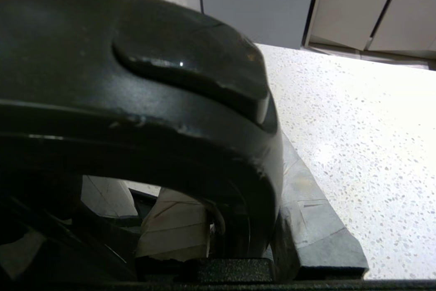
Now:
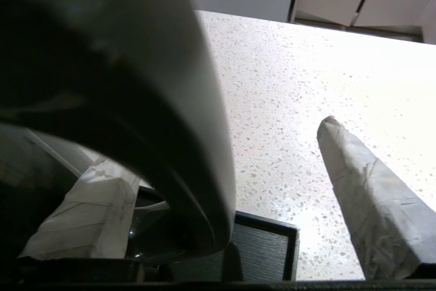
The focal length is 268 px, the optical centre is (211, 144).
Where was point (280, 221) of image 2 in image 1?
hidden
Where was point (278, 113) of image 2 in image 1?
[293, 134]
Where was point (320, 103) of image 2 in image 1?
[333, 125]
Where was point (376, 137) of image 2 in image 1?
[388, 159]
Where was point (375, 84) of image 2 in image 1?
[387, 109]
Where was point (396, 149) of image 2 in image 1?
[408, 171]
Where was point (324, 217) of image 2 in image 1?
hidden
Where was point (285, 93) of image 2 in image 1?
[300, 116]
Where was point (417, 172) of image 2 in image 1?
[428, 195]
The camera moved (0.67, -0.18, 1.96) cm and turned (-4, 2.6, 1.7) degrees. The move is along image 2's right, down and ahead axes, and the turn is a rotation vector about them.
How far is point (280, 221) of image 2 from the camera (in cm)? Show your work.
Same point in image 1: hidden, so can't triangulate
Depth by eye ≈ 22.0 cm
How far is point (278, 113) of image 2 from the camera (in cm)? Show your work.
Same point in image 1: (293, 134)
Lens distortion: small
With the camera's turn undone = (293, 134) rotated by (4, -2.6, -1.7) degrees = (280, 113)
Disparity in x = 280 − 278 = 2 px, too small to triangulate
Depth by eye ≈ 27.8 cm
